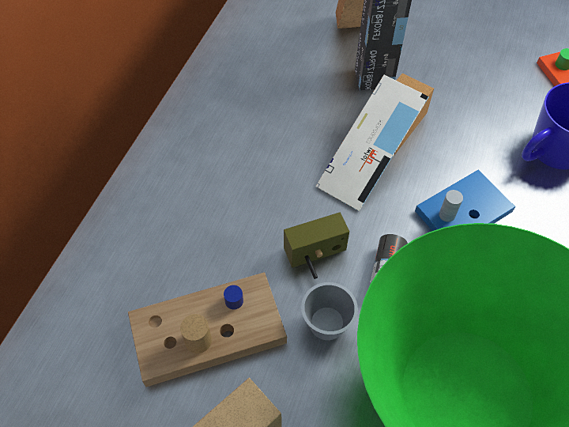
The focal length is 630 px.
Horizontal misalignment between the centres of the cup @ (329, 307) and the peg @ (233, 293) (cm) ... 10.5
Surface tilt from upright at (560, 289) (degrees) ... 24
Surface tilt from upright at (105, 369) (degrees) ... 90
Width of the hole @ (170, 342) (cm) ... 1.4
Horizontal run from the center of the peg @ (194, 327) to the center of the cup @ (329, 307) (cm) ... 14.2
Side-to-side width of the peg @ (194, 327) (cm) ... 2.9
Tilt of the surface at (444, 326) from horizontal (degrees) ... 63
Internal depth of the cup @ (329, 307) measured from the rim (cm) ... 3.8
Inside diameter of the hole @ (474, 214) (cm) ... 1.3
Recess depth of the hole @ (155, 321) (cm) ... 0.6
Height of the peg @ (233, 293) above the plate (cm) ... 1.9
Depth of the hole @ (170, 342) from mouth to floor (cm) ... 1.3
